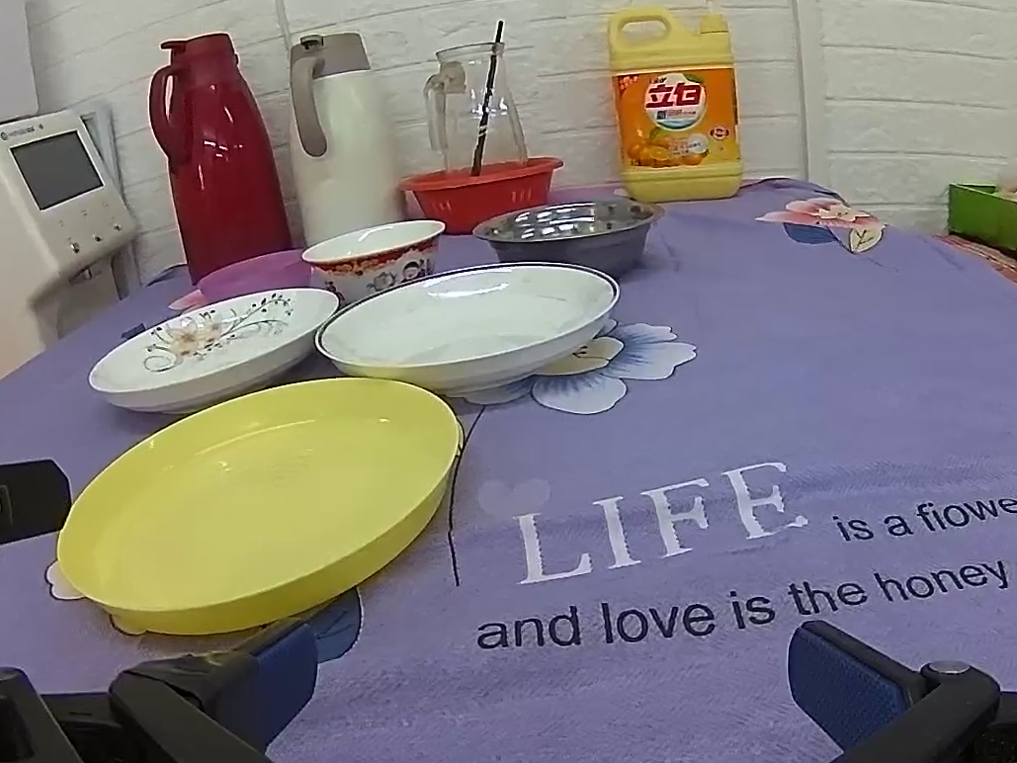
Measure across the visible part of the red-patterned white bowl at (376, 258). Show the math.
Physical size: about 9.8 cm
Edge pixels: (315, 279), (439, 238)
Size in pixels = sqrt((439 - 315)^2 + (279 - 238)^2) = 131 px
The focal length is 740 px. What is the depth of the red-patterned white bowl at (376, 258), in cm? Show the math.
Depth = focal length * physical size / size in pixels = 740 * 9.8 / 131 = 55.4 cm
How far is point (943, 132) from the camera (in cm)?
90.0
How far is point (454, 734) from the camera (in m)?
0.185
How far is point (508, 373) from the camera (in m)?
0.363
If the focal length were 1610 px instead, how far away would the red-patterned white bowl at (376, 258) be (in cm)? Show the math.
Depth = focal length * physical size / size in pixels = 1610 * 9.8 / 131 = 120.4 cm
